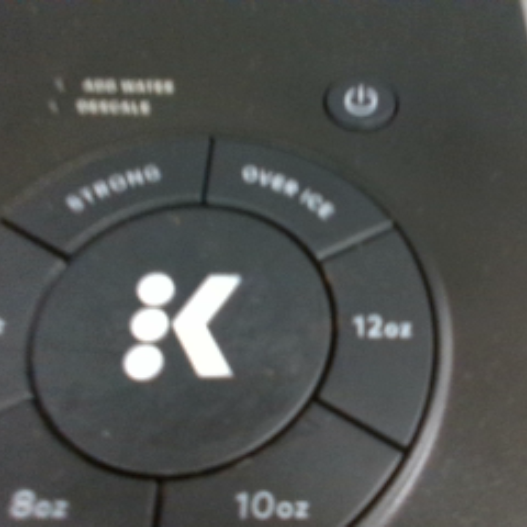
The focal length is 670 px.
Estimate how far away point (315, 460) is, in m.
0.080
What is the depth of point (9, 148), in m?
0.105
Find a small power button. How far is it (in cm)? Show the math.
Location: (359, 104)
Edges: (328, 105), (396, 105)
Size in pixels = 396 − 328 = 68 px
Real size ≈ 1.1 cm
Distance = focal length × real size ÷ size in pixels = 670 × 1.1 ÷ 68 = 10.8 cm
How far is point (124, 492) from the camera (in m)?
0.078
